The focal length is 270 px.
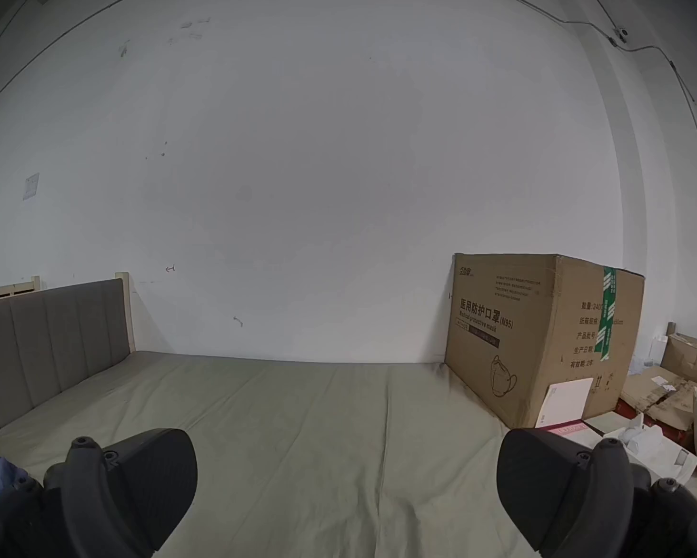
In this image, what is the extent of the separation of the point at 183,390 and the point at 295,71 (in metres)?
1.393

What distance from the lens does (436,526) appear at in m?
0.311

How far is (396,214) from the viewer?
1.094m

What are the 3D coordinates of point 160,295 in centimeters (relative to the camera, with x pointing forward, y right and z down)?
(105.1, -86.6, 5.6)

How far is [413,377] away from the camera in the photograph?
0.981m

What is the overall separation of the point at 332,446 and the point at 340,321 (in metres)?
0.601

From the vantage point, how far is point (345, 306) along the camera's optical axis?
1109 mm

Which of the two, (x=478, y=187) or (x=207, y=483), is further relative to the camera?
(x=478, y=187)

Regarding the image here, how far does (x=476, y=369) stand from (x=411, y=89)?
1232 millimetres

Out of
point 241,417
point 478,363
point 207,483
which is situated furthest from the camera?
point 478,363

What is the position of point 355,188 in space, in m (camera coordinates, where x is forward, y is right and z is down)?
(1.076, 0.029, -0.370)

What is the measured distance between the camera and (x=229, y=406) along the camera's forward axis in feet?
2.249

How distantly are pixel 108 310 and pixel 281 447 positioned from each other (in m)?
0.977

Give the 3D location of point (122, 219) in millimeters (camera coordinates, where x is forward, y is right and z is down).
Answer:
(1014, -1109, -323)

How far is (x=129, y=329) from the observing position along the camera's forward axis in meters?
1.011

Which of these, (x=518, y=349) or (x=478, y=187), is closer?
(x=518, y=349)

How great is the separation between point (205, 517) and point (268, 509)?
11.7cm

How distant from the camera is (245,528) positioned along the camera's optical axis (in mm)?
291

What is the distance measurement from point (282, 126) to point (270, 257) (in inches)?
22.51

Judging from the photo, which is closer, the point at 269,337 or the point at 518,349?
the point at 518,349

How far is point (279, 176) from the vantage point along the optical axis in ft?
3.453

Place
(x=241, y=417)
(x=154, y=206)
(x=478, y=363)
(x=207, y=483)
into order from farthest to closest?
(x=154, y=206) > (x=478, y=363) > (x=241, y=417) > (x=207, y=483)

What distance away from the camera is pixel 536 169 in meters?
1.089
